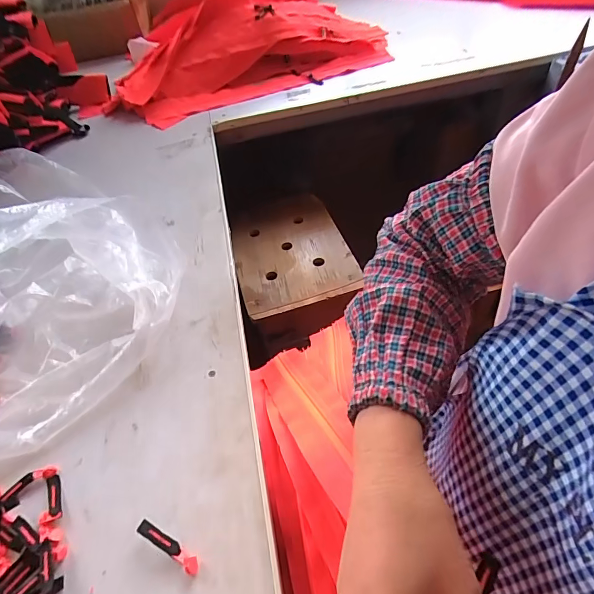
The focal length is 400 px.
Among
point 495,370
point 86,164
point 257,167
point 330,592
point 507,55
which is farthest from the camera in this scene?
point 507,55

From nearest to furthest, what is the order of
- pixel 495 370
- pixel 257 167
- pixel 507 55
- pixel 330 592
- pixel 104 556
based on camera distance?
1. pixel 495 370
2. pixel 330 592
3. pixel 104 556
4. pixel 257 167
5. pixel 507 55

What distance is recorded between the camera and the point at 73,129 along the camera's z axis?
93.7 cm

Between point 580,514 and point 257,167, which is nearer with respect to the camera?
point 580,514

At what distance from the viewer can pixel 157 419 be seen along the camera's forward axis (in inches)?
17.71

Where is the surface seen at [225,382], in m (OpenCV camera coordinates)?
(-0.084, 0.102, 0.469)

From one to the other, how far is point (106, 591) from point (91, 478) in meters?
0.106

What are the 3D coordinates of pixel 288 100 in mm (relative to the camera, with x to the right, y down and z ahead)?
(-21, -477, 960)

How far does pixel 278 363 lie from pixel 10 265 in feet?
1.494

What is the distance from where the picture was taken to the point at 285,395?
1.499 ft

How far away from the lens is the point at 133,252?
588 millimetres

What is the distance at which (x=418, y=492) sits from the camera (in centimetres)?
22.4

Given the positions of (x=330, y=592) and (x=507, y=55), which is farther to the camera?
(x=507, y=55)

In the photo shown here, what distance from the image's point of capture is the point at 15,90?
0.804 meters

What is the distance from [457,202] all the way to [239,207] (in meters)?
0.978

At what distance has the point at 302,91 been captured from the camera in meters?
0.971

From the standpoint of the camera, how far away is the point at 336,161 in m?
1.119

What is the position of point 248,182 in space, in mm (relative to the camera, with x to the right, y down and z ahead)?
(-138, -326, 1125)

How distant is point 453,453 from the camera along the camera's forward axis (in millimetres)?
297

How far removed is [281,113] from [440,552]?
920 mm

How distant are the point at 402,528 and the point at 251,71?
1106 mm

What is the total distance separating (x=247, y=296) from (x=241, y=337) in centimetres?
29.2

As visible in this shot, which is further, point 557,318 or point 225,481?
point 225,481
